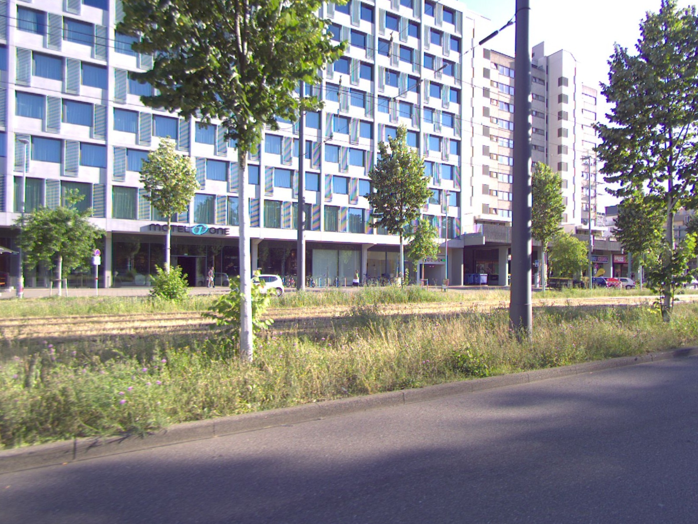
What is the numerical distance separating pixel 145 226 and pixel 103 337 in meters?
29.2

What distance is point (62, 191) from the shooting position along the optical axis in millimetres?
31605

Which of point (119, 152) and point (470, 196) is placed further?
point (470, 196)

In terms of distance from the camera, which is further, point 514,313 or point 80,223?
point 80,223

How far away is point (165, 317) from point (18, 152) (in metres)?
27.6

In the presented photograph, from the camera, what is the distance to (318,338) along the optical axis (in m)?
7.27

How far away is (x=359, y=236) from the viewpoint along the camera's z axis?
42.6 meters

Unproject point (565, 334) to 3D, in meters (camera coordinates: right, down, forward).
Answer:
(3.50, 1.13, 6.85)

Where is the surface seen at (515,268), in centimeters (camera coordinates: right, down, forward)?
(297, 11, 760)

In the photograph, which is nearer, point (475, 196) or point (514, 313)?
point (514, 313)

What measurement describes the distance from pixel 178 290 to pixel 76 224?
1375cm

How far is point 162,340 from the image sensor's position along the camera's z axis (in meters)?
7.13

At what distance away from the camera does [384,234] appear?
4385 centimetres

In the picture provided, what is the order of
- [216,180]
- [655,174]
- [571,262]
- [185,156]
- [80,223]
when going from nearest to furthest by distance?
1. [655,174]
2. [185,156]
3. [80,223]
4. [216,180]
5. [571,262]

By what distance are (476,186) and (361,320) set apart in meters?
58.6

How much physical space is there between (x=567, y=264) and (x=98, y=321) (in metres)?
49.5

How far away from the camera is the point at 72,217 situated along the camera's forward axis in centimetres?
2470

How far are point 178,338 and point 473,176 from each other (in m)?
60.6

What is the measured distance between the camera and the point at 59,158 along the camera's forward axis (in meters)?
31.5

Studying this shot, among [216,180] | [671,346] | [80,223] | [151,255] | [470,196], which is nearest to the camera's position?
[671,346]

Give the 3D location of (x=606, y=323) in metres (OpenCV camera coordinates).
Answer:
(5.35, 1.22, 8.78)

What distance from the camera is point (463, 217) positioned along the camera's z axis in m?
58.8

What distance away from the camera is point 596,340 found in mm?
7421
